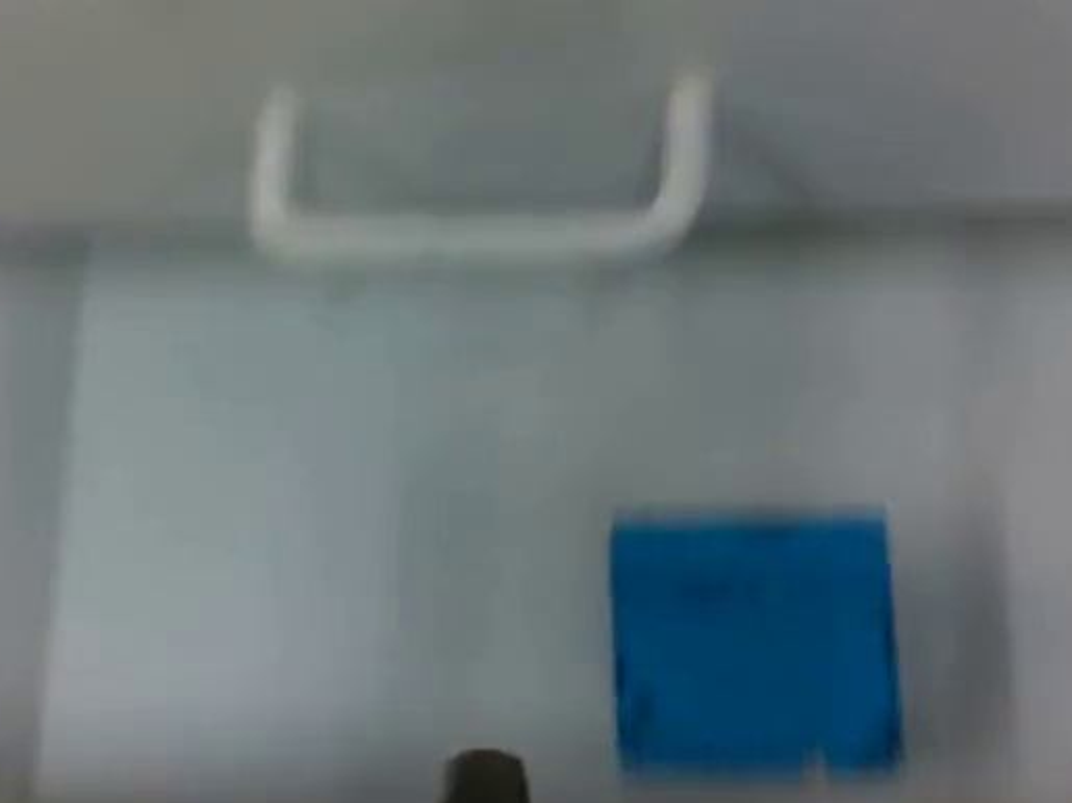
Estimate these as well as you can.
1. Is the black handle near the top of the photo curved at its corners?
The handle has rounded corners, but it is white or pale grey, not black.
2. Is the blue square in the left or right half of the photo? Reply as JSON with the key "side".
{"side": "right"}
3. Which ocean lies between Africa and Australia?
The Indian Ocean lies between Africa and Australia.
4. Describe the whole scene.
This is a blurry close view of a pale grey surface with a white, U-shaped handle near the top. A flat-looking blue square sits toward the lower right, and a dark, rounded tip pokes in at the bottom edge.
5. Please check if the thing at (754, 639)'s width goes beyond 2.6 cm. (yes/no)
Yes.
